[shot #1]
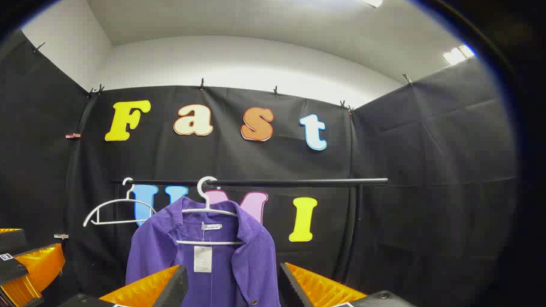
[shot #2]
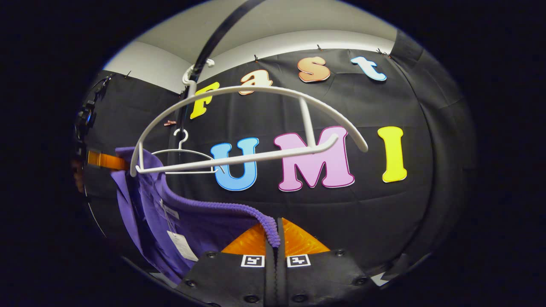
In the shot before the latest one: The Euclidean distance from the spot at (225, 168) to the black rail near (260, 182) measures 61.4 centimetres.
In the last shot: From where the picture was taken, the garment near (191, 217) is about 14.7 centimetres away.
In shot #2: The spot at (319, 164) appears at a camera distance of 57.7 centimetres.
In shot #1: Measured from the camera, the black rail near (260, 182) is 42.4 centimetres away.
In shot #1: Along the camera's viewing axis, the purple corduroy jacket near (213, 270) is 42.6 centimetres out.
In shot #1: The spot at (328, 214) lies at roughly 118.1 centimetres from the camera.
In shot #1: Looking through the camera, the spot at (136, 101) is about 91.2 centimetres away.
